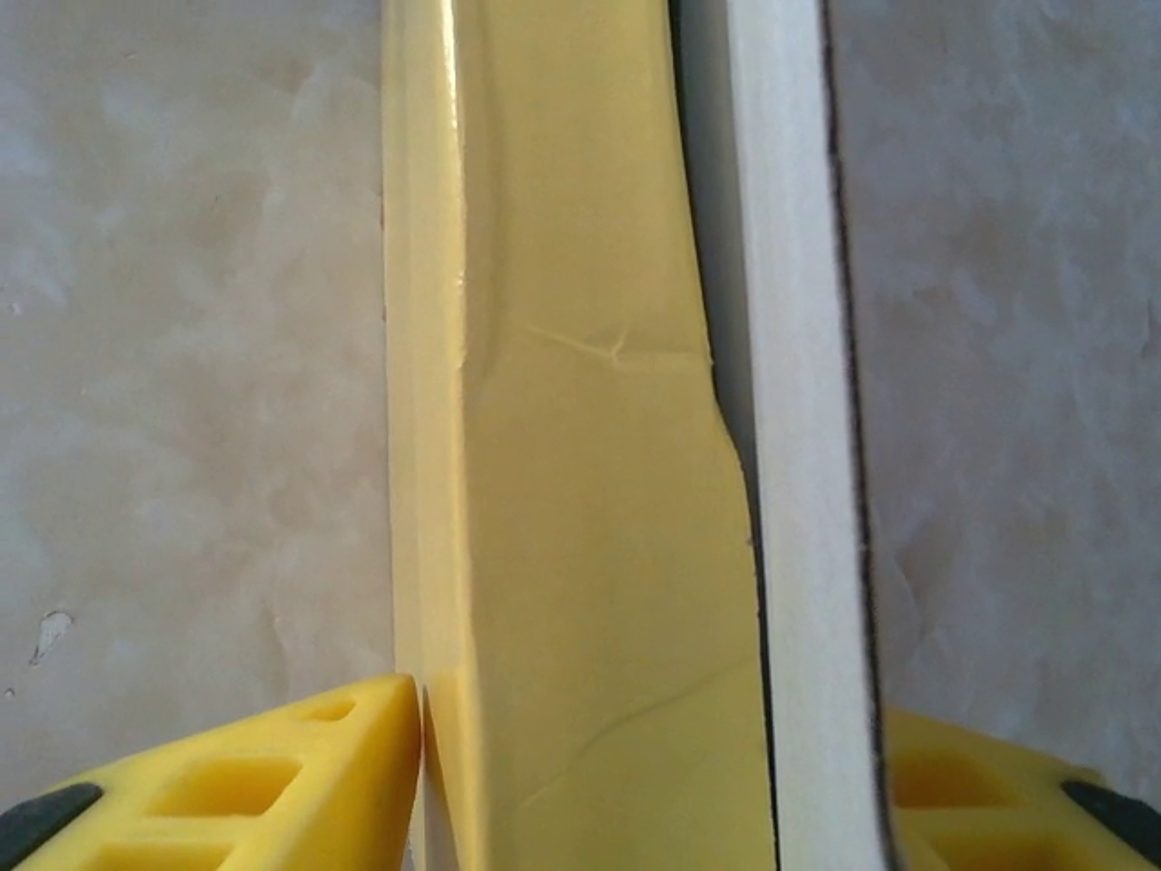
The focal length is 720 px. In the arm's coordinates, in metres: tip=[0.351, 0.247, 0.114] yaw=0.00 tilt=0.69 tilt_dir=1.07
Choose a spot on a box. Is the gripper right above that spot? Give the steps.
Box: pixel (581, 545)
Spot straight below the gripper: (585, 712)
Gap right in the picture ≈ -0.013 m
Gap up in the picture ≈ 0.021 m
Picture right, in the arm's axes = (cos(yaw), sin(yaw)) = (cos(0.00), sin(0.00)) = (1.000, 0.000)
Picture up, in the arm's axes = (-sin(yaw), cos(yaw)) = (0.000, 1.000)
Move = gap right · picture right + gap up · picture up = -0.013 · (1.000, 0.000) + 0.021 · (0.000, 1.000) = (-0.013, 0.021) m
Goal = tip + move = (0.351, 0.247) + (-0.013, 0.021) = (0.338, 0.268) m
Length of the move = √((-0.013)² + 0.021²) = 0.025 m
Lined up (within 0.02 m)? 0.025 ≥ 0.02, so no
